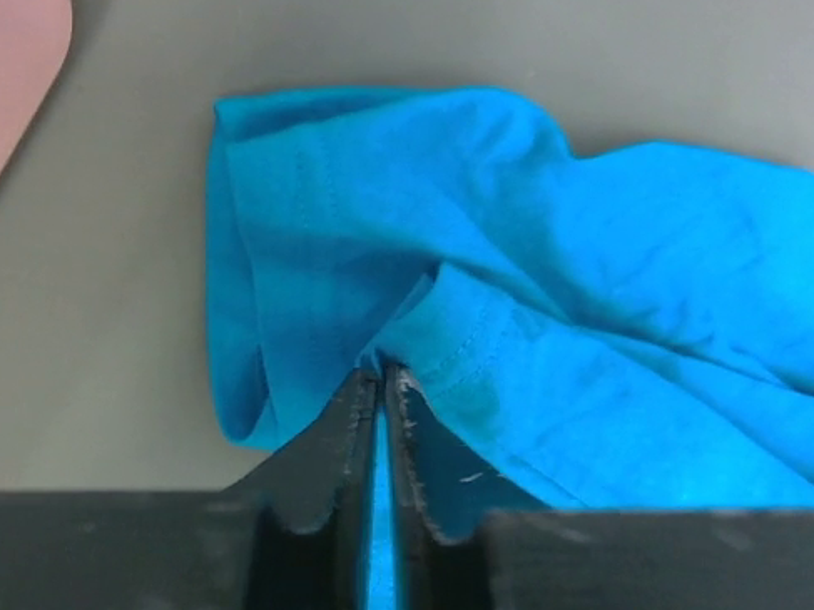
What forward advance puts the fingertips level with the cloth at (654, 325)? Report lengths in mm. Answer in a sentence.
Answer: The axial distance from the jaws to the cloth at (654, 325) is 27 millimetres.
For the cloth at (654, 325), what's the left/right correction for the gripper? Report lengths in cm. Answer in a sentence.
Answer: The lateral move that lines the hand up with the cloth at (654, 325) is 7.4 centimetres to the right.
